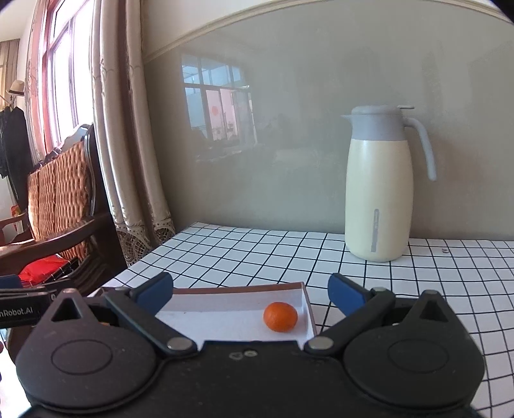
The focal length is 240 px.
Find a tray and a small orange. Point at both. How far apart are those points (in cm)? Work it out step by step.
Tray: at (306, 301), depth ≈ 28.4 cm
Small orange: at (280, 315), depth ≈ 27.6 cm
Gap across the image ≈ 3.7 cm
Depth gap = 28.4 - 27.6 = 0.8 cm
Distance = √(gap across the image² + depth gap²) = √(3.7² + 0.8²) = 3.8 cm
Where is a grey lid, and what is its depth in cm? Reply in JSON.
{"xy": [376, 110], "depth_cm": 31.4}
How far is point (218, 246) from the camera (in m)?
0.545
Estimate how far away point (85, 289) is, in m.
0.644
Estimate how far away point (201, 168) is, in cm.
64.3
